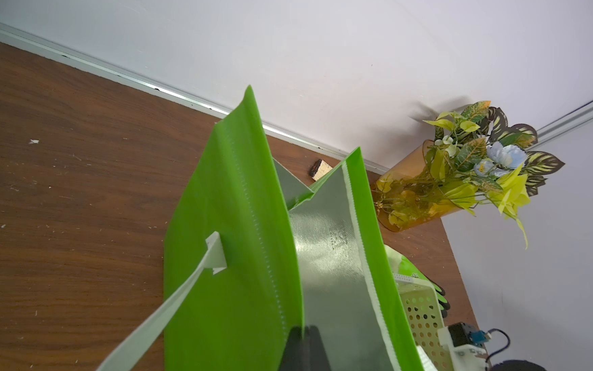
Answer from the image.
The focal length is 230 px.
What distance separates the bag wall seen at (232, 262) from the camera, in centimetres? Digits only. 13.4
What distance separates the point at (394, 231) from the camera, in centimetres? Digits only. 59.2
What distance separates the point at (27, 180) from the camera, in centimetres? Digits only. 27.3
